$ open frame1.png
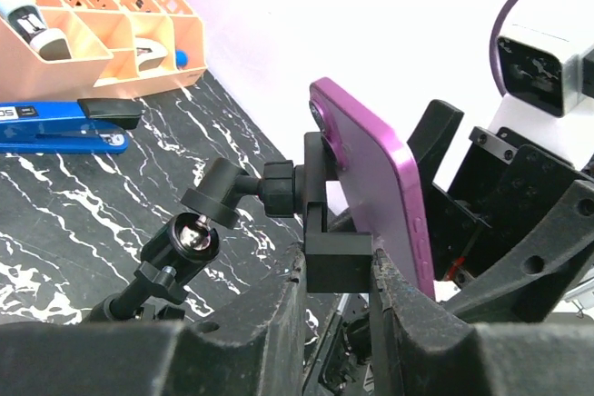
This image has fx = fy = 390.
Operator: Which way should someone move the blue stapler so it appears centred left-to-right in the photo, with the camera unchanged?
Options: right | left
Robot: right
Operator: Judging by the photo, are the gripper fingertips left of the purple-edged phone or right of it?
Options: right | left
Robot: left
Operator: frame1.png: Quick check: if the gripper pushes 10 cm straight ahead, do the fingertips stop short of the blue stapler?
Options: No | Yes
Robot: Yes
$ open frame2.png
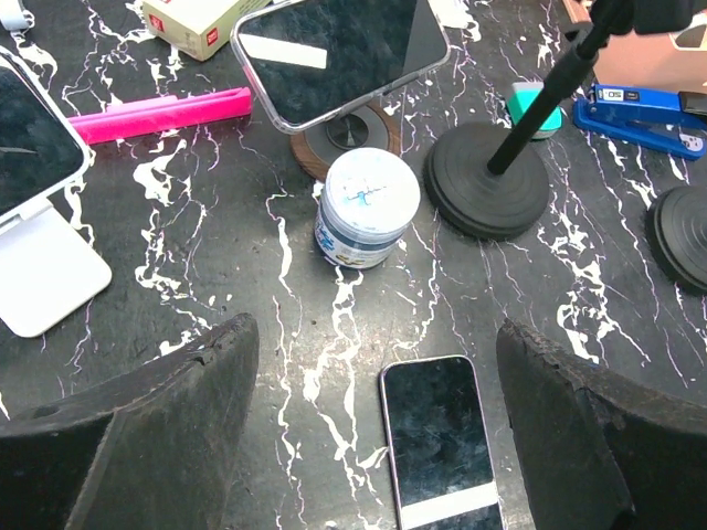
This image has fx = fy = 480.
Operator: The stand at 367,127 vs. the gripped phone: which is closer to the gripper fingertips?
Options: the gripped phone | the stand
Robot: the gripped phone
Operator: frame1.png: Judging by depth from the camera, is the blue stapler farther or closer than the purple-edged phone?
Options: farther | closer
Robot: farther
